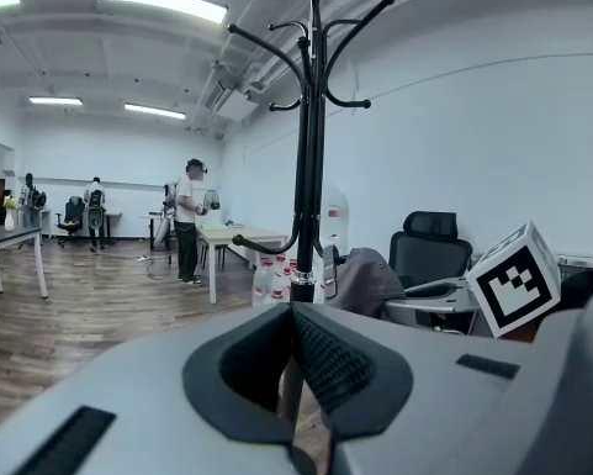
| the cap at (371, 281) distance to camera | 0.25 m |
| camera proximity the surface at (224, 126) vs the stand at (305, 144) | the stand at (305, 144) |
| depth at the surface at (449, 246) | 0.93 m |
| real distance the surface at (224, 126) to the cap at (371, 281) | 5.76 m |
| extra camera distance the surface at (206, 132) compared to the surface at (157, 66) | 2.63 m |
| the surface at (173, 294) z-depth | 2.22 m |
